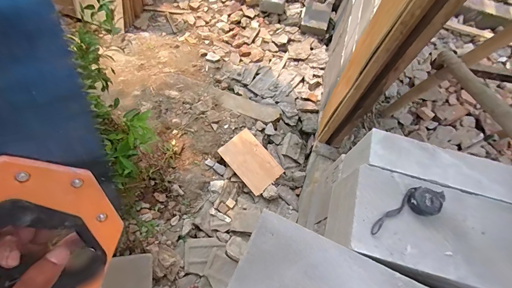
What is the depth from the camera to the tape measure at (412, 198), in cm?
59.3
